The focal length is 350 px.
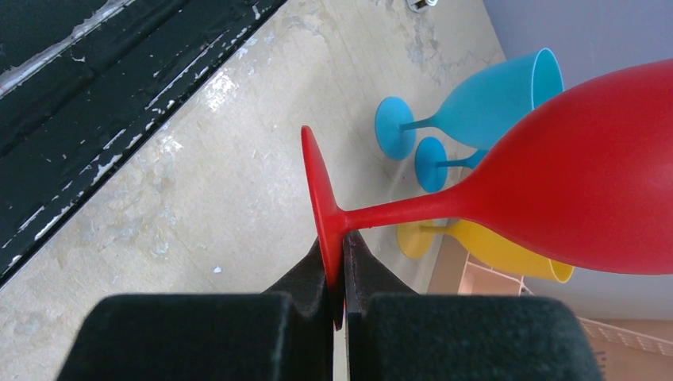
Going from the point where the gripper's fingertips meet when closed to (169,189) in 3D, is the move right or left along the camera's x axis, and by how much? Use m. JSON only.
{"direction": "left", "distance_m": 0.121}

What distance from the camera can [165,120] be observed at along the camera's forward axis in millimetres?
242

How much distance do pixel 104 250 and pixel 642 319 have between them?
0.680 meters

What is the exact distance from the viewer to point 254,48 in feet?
0.942

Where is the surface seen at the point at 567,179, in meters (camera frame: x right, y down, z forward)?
(0.072, -0.005, 0.110)

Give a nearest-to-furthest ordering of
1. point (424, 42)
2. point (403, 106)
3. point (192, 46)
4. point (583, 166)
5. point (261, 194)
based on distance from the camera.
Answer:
1. point (583, 166)
2. point (192, 46)
3. point (261, 194)
4. point (403, 106)
5. point (424, 42)

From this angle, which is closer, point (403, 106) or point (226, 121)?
point (226, 121)

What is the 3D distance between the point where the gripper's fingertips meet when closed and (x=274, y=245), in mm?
162

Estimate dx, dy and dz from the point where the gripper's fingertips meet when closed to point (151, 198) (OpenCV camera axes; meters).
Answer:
(-0.129, -0.014, 0.084)

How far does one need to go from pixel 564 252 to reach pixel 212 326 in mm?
125

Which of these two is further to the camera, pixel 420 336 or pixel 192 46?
pixel 192 46

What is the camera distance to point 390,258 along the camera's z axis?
400 mm

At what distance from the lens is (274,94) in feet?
0.983

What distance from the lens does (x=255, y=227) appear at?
0.286 meters

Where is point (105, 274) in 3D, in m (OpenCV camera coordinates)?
(-0.150, 0.049, 0.216)

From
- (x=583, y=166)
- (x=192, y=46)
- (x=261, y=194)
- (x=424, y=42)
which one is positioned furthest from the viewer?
(x=424, y=42)

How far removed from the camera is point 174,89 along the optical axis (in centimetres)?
24.2

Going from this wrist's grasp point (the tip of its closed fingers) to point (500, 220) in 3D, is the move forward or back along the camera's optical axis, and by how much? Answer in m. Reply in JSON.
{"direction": "back", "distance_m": 0.026}

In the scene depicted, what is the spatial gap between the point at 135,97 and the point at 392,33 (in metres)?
0.298

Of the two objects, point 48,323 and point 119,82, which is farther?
point 119,82

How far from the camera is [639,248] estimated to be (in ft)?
0.353

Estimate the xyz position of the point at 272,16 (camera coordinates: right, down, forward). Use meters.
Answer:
(-0.061, -0.157, 0.298)

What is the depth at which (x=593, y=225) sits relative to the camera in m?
0.108

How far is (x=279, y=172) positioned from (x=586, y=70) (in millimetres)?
607

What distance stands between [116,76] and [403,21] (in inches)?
13.09

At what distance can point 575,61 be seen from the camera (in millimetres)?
598

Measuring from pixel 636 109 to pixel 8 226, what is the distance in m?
0.285
